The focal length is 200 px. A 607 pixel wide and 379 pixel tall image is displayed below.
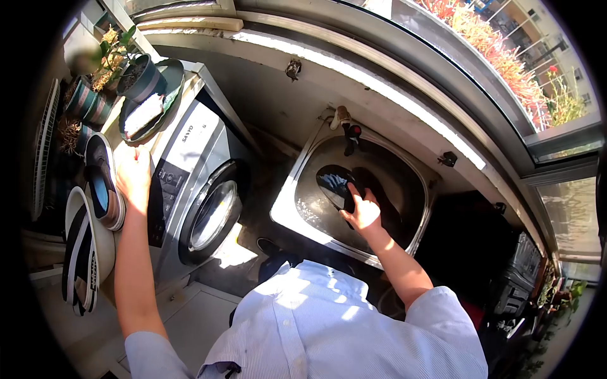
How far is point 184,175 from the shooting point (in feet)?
1.354

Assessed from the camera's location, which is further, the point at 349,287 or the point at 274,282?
the point at 349,287

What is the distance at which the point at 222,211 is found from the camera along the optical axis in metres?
0.837

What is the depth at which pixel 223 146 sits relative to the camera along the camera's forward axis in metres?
0.540

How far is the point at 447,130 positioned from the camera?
0.928 ft

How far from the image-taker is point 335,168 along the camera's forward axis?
551 mm

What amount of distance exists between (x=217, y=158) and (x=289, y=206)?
26.8cm

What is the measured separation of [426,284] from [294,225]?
1.277ft

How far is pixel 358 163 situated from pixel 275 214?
0.359 metres

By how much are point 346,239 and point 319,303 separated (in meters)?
0.378

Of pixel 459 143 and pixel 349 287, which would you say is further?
pixel 349 287

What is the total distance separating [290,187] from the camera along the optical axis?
0.564 meters

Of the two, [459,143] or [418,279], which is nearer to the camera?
[459,143]

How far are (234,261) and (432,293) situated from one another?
49.85 inches

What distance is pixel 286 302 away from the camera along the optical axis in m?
0.283

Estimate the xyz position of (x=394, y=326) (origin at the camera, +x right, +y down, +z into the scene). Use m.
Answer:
(0.112, 0.189, 0.211)

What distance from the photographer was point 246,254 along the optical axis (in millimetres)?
1230

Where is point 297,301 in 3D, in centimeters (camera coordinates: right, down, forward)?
(-2.9, 17.7, 28.3)

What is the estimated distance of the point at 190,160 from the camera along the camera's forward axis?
41.1 centimetres

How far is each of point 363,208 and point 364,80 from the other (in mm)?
326

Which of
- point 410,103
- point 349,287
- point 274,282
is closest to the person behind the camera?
point 410,103

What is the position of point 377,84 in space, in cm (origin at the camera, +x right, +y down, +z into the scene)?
(10.5, -18.3, 27.7)

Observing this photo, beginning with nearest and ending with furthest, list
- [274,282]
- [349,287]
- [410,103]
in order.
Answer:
[410,103], [274,282], [349,287]
